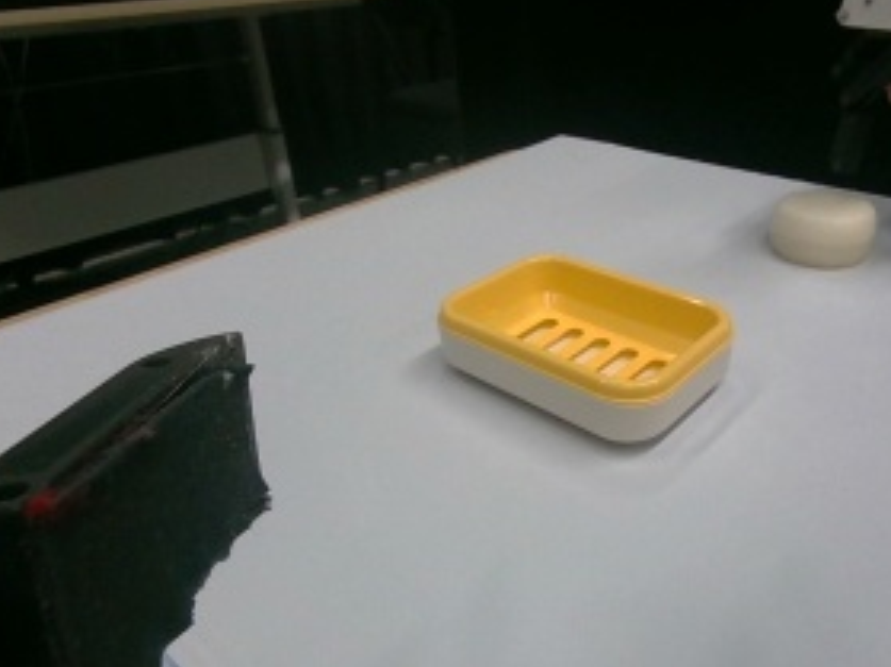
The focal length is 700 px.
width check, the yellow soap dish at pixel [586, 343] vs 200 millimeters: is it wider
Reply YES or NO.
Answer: NO
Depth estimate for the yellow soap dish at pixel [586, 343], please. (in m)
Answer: 0.366 meters
